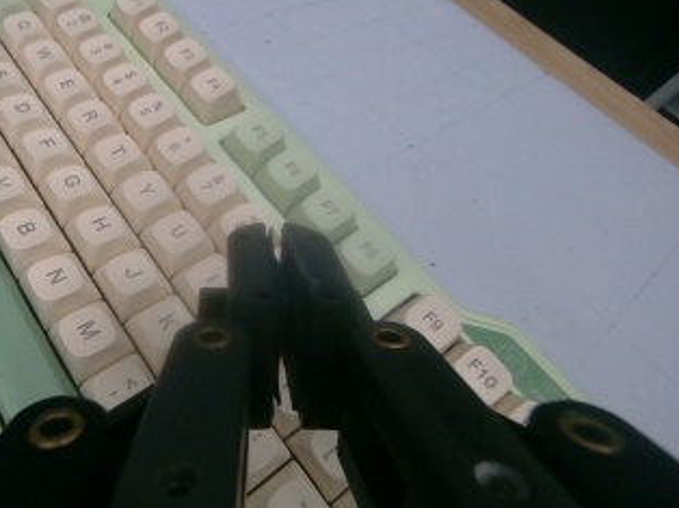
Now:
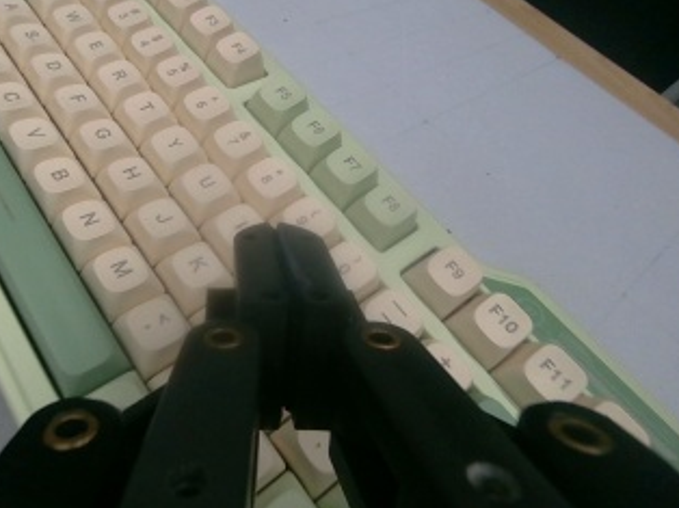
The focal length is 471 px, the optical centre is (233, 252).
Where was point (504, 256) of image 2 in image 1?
[489, 288]
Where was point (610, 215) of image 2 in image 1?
[598, 240]
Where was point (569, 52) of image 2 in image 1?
[558, 66]
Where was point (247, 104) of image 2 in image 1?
[223, 143]
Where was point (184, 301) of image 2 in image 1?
[154, 360]
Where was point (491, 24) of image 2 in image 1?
[479, 40]
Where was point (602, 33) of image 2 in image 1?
[595, 31]
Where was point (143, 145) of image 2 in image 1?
[114, 193]
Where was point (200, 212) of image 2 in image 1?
[171, 265]
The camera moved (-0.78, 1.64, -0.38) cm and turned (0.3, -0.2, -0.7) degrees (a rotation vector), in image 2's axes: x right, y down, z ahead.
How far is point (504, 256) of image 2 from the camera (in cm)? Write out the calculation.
In image 1: (489, 288)
Lens distortion: small
Corrected for the turn = (489, 288) rotated by (-0.3, 0.2, 0.7) degrees = (491, 294)
Shift in y = 294 − 256 = 38 px
Pixels from centre = 294 − 252 = 42 px
Depth = (focal length × move down − pixels from centre × move ahead) ÷ shift = (471 × 1.64 − 42 × (-0.38)) ÷ 38 = (772.44 − (-15.96)) ÷ 38 = 788.4 ÷ 38 = 20.7 cm
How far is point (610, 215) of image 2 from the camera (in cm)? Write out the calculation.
In image 1: (598, 240)
Lens distortion: small
Corrected for the turn = (598, 240) rotated by (-0.3, 0.2, 0.7) degrees = (601, 247)
Shift in y = 247 − 215 = 32 px
Pixels from centre = 247 − 252 = -5 px
Depth = (focal length × move down − pixels from centre × move ahead) ÷ shift = (471 × 1.64 − (-5) × (-0.38)) ÷ 32 = (772.44 − 1.9) ÷ 32 = 770.54 ÷ 32 = 24.1 cm
